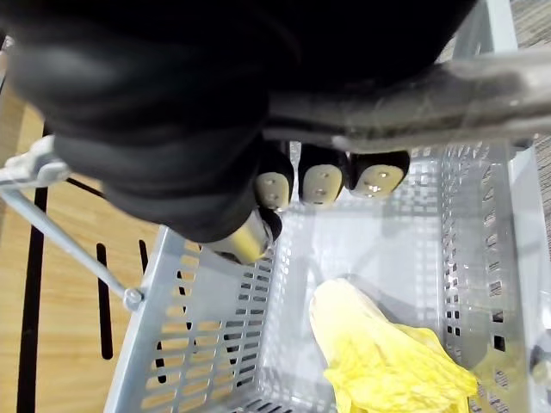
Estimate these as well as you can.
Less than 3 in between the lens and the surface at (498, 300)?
no
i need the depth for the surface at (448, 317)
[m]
about 0.253 m
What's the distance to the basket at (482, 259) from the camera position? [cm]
about 16.4 cm
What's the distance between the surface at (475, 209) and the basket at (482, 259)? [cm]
about 3.6 cm
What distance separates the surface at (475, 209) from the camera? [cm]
about 18.0 cm
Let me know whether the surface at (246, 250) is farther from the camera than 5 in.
no
